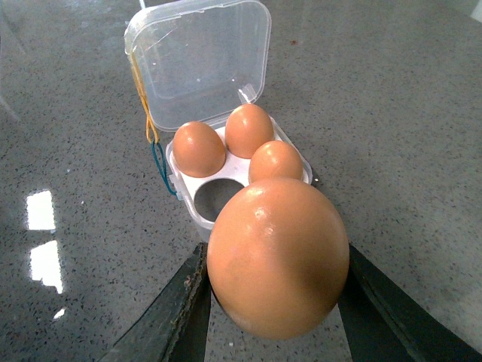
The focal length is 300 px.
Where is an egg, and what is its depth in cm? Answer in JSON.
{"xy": [279, 254], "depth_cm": 7.4}
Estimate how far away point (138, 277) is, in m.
0.222
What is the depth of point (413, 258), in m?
0.228
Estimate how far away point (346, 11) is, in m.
0.494
